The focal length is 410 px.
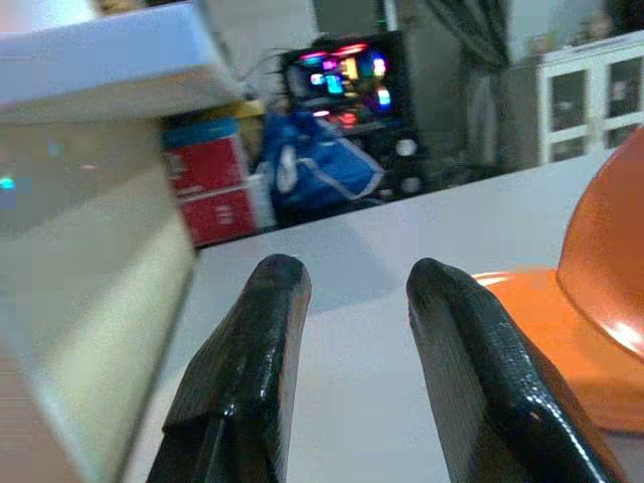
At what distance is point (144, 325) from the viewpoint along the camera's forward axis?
20.07 inches

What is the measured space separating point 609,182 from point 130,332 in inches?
19.07

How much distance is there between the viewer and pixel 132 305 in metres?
0.493

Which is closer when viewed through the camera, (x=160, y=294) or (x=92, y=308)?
(x=92, y=308)

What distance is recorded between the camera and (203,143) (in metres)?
0.849

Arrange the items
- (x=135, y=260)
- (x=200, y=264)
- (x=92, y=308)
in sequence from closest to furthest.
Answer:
(x=92, y=308)
(x=135, y=260)
(x=200, y=264)

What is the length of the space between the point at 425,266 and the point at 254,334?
4.3cm

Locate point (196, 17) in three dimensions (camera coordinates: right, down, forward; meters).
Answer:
(-0.083, -0.143, 0.261)

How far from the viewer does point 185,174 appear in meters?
0.853

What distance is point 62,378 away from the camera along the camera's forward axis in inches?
12.82

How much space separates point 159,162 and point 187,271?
226 millimetres

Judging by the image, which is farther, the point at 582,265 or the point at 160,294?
the point at 160,294

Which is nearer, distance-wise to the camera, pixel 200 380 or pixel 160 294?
pixel 200 380

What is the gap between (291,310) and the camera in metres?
0.077

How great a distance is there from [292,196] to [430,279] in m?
0.858

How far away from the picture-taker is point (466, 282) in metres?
0.080

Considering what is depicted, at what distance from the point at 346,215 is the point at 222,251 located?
0.261 metres

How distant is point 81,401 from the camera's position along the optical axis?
341 millimetres

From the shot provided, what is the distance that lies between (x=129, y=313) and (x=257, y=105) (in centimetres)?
65.0

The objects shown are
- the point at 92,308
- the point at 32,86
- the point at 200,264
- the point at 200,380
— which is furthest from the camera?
the point at 200,264

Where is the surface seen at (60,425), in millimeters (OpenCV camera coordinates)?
(-202, 142, 310)

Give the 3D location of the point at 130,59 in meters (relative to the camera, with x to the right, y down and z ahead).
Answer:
(-0.124, -0.115, 0.258)

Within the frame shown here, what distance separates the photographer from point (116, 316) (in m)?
0.444
